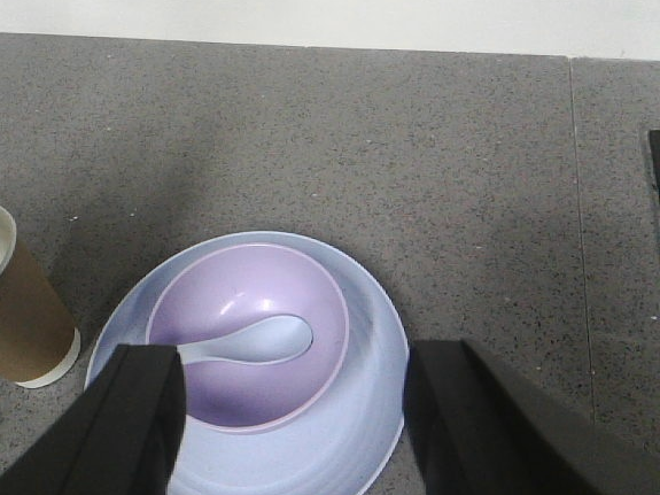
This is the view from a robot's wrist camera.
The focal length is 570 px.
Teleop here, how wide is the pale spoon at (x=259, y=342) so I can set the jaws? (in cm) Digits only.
2.6

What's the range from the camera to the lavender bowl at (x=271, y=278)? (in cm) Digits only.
41.9

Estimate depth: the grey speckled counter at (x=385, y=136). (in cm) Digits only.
54.0

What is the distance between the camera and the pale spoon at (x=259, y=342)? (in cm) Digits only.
41.5

